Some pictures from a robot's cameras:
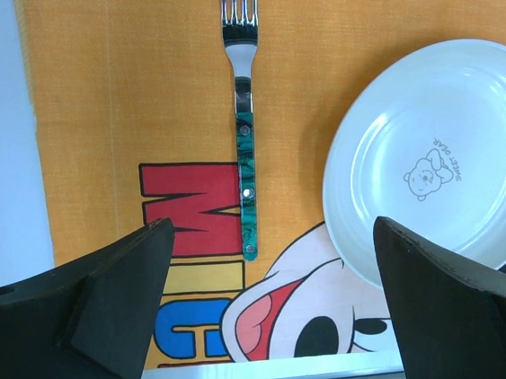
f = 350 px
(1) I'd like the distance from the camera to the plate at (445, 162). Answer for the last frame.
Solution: From the lens, the plate at (445, 162) is about 10.7 in away.
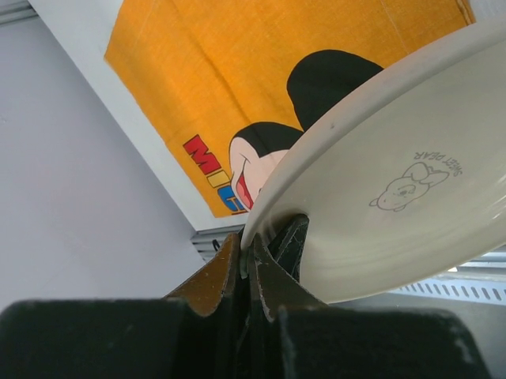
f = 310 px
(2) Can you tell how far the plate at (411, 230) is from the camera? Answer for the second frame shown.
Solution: Relative to the camera, the plate at (411, 230) sits at a depth of 8.2 in.
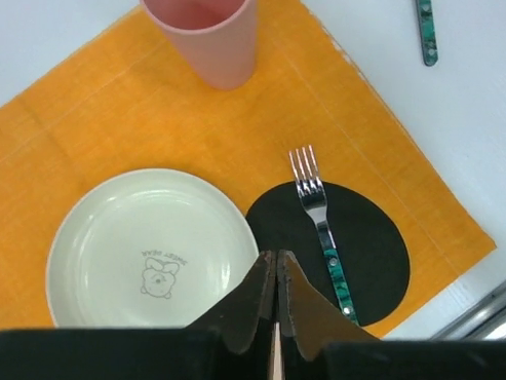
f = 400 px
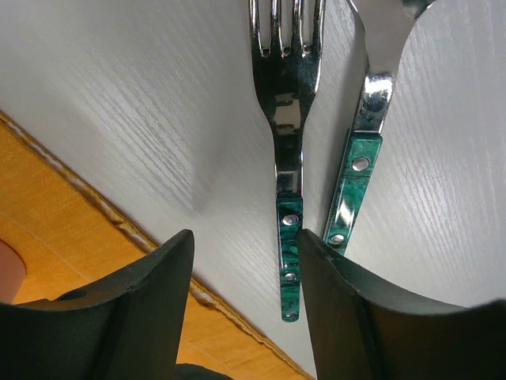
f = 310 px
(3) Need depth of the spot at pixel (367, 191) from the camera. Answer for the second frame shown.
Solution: The spot at pixel (367, 191) has a depth from the camera of 6.9 in.
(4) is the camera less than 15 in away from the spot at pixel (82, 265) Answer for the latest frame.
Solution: Yes.
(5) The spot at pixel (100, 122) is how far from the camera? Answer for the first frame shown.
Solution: The spot at pixel (100, 122) has a depth from the camera of 9.3 in.
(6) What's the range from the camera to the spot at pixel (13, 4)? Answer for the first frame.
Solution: From the lens, the spot at pixel (13, 4) is about 8.4 in away.
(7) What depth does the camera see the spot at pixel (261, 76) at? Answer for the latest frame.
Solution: The spot at pixel (261, 76) lies at roughly 4.2 in from the camera.
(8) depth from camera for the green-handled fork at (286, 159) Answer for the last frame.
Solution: The camera sees the green-handled fork at (286, 159) at a depth of 5.1 in.
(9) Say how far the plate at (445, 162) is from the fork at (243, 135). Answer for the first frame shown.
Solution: The actual distance between the plate at (445, 162) and the fork at (243, 135) is close to 6.4 in.
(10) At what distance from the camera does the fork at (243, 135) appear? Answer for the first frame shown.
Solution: The distance from the camera to the fork at (243, 135) is 9.6 in.
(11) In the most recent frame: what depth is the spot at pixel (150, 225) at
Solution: The distance between the lens and the spot at pixel (150, 225) is 6.3 in.
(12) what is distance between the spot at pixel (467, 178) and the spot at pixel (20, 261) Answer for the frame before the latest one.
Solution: A straight line from the spot at pixel (467, 178) to the spot at pixel (20, 261) would be 17.6 in long.
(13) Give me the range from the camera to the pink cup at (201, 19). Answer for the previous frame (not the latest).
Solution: The pink cup at (201, 19) lies at roughly 14.9 in from the camera.
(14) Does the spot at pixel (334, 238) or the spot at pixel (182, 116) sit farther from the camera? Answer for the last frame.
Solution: Comparing the spot at pixel (182, 116) and the spot at pixel (334, 238), the more distant object is the spot at pixel (334, 238).
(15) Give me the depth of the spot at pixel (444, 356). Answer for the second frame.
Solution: The depth at the spot at pixel (444, 356) is 1.2 in.
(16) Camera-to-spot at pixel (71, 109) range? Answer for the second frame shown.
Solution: The range from the camera to the spot at pixel (71, 109) is 31.4 in.
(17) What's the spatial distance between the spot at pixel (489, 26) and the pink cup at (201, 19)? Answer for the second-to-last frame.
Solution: The distance from the spot at pixel (489, 26) to the pink cup at (201, 19) is 11.4 in.
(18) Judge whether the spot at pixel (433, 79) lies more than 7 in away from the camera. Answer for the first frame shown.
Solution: Yes.
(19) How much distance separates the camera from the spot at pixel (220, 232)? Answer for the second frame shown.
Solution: The spot at pixel (220, 232) sits 30.0 in from the camera.
